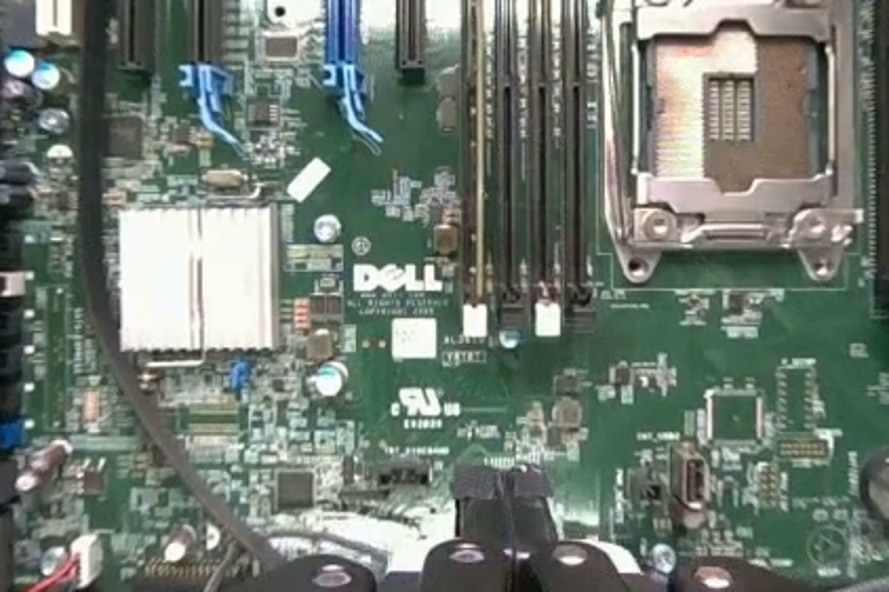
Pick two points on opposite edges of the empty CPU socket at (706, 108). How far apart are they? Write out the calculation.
Real size ≈ 7.6 cm
Endpoints: (602, 109), (853, 107)
Size in the image = √((853 − 602)² + (109 − 107)²) = 251 px
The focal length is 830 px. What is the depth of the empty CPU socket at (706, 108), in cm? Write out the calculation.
Depth = focal length × real size / size in the image = 830 × 7.6 / 251 = 25.1 cm
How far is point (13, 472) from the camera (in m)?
0.242
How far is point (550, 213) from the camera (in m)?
0.247
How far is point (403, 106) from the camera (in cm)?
25.0
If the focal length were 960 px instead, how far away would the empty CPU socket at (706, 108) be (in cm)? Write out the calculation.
Depth = focal length × real size / size in the image = 960 × 7.6 / 251 = 29.1 cm
